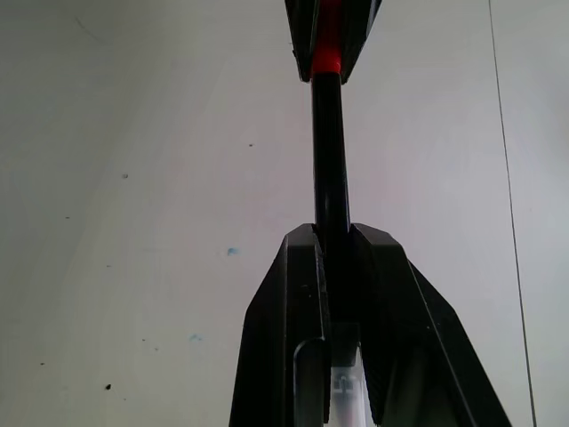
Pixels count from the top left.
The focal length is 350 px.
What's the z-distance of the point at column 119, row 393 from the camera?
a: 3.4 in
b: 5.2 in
b
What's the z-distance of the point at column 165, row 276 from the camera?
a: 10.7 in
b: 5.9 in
b
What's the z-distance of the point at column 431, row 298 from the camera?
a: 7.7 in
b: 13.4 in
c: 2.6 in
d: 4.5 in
c
